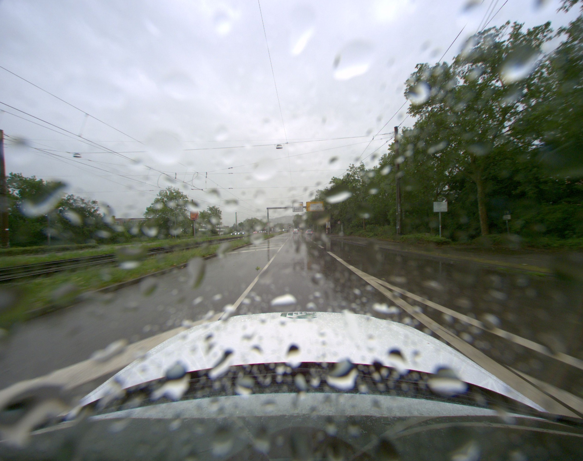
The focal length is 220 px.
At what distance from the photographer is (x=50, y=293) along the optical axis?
14.8ft

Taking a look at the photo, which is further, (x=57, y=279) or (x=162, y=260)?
(x=162, y=260)

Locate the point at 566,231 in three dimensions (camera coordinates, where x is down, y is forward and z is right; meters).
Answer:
(0.12, 13.02, 16.14)

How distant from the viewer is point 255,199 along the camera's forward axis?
4572cm

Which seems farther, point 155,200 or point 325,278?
point 155,200

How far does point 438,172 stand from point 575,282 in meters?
20.8

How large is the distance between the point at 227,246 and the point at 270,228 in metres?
30.2

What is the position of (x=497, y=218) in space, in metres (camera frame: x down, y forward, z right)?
(-0.87, 18.83, 17.45)

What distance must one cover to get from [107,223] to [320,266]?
4303 cm

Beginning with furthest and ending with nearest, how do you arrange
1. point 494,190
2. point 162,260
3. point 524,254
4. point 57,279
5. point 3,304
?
point 494,190 > point 524,254 > point 162,260 > point 57,279 > point 3,304

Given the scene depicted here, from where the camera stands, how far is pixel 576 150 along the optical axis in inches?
660

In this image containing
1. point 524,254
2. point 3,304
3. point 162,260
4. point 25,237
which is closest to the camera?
point 3,304

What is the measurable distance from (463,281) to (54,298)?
32.6ft

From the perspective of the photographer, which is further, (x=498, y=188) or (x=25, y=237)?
(x=25, y=237)

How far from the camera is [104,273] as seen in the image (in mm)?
6280

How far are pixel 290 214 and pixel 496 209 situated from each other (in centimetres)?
3269

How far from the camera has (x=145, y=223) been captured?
5750 cm

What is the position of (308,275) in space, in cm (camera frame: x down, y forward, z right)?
(963, 4557, 264)

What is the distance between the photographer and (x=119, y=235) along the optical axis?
44899 mm

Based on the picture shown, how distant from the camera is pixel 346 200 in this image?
3377cm

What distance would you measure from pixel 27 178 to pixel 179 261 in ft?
155

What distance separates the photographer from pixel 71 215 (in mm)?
39535

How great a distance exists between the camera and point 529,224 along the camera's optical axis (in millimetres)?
14869
